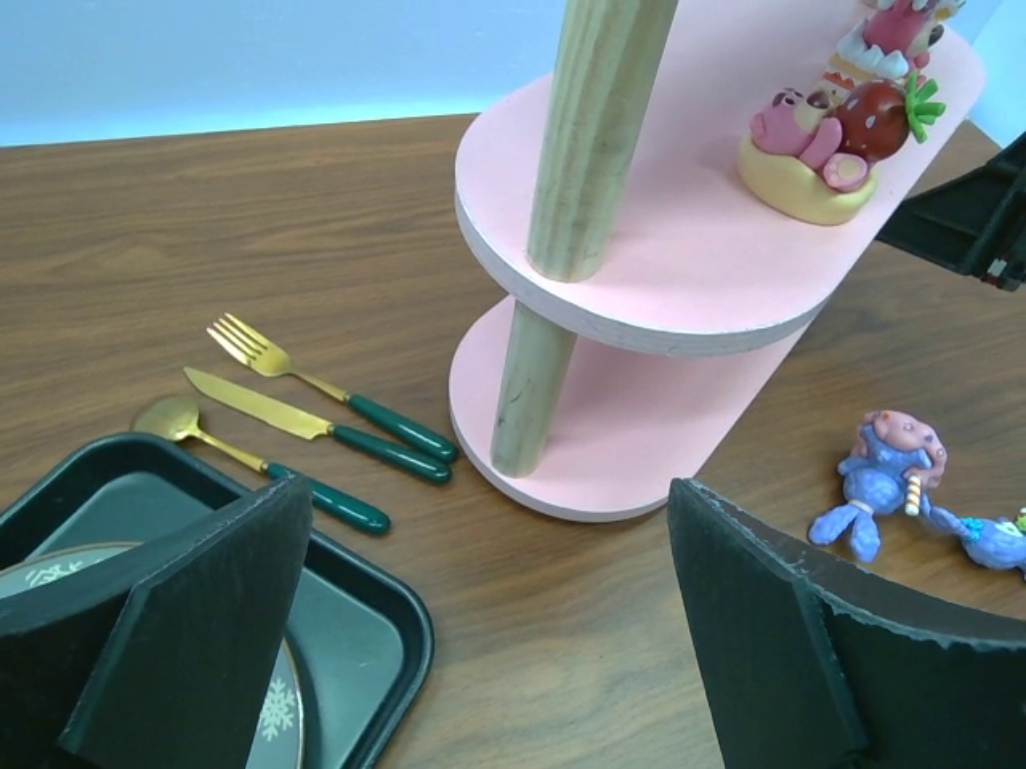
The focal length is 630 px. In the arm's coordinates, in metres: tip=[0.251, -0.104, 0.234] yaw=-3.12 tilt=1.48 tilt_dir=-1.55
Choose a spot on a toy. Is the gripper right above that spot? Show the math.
Toy: pixel (900, 447)
Where the gripper would land: (467, 686)
Offset right in the image ≈ 0.259 m
Offset up in the image ≈ 0.129 m
Image right, in the arm's axes = (cos(yaw), sin(yaw)) = (cos(-3.12), sin(-3.12)) = (-1.000, -0.022)
Image up, in the arm's axes = (-sin(yaw), cos(yaw)) = (0.022, -1.000)
Move = offset right · image right + offset up · image up = 0.259 · (-1.000, -0.022) + 0.129 · (0.022, -1.000) = (-0.256, -0.135) m
Goal = tip + move = (0.251, -0.104) + (-0.256, -0.135) = (-0.005, -0.239) m
Length of the move = √((-0.256)² + (-0.135)²) = 0.289 m
Lined up (within 0.02 m)? 0.289 ≥ 0.02, so no
